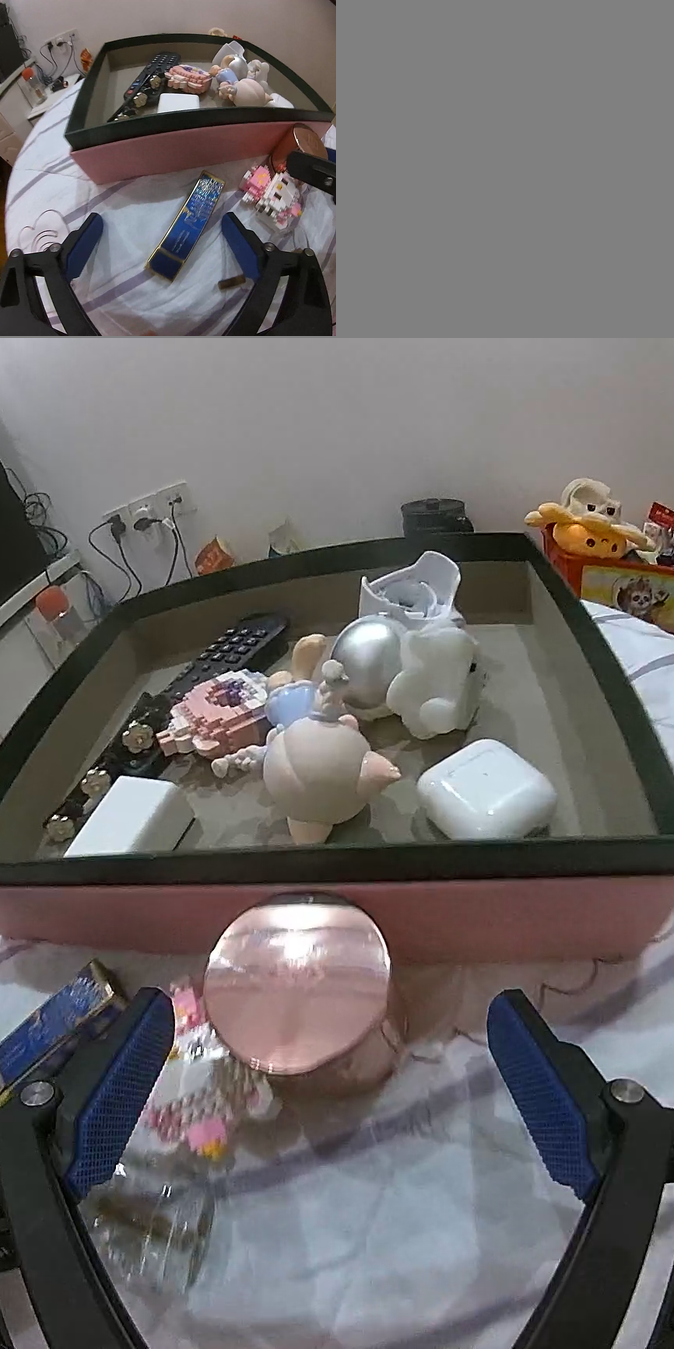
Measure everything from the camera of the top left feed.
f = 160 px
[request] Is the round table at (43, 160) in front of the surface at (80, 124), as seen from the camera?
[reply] no
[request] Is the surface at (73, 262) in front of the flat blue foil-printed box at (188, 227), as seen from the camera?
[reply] yes
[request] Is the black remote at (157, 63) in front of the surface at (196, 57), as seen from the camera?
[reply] yes
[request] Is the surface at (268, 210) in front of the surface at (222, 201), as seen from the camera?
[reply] yes
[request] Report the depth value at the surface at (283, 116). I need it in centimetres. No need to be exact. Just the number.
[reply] 10
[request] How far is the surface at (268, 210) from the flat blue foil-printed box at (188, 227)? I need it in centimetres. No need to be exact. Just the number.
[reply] 6
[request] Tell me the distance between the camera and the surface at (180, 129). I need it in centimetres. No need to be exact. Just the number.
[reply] 9
